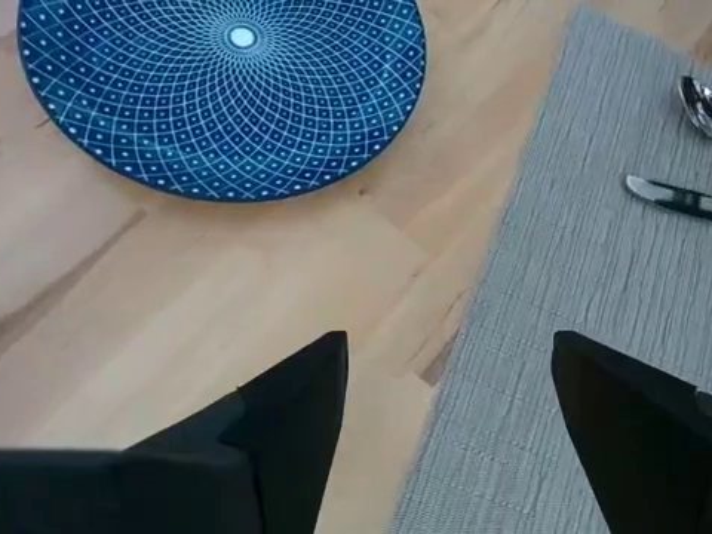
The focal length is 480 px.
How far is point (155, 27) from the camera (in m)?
0.282
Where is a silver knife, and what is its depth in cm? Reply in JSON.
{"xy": [683, 200], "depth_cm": 33.1}
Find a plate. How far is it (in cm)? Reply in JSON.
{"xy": [235, 101], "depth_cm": 27.8}
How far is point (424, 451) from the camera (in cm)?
25.1
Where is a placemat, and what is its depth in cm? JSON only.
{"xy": [706, 297], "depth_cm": 31.4}
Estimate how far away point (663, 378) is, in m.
0.079
